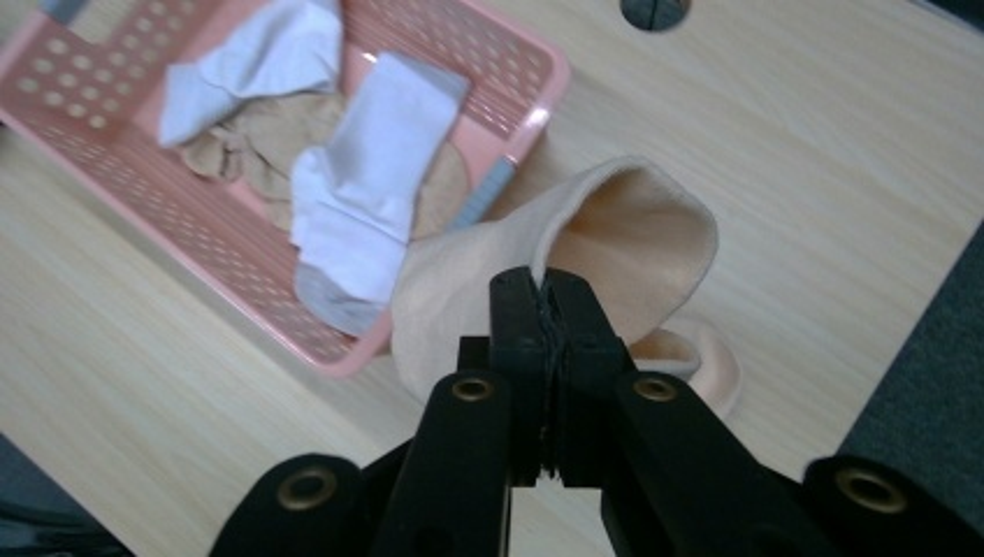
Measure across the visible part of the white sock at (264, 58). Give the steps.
Real size ≈ 13.8 cm
Endpoints: (165, 93), (342, 32)
Size in the image = sqrt((342 - 165)^2 + (93 - 32)^2) = 187 px
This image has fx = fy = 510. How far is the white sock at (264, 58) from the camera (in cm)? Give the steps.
Depth = focal length * real size / size in the image = 510 * 13.8 / 187 = 37.6 cm
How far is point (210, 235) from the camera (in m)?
0.33
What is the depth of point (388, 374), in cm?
33.4
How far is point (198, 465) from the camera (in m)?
0.34
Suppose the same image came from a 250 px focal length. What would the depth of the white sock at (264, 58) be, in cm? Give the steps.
Depth = focal length * real size / size in the image = 250 * 13.8 / 187 = 18.4 cm
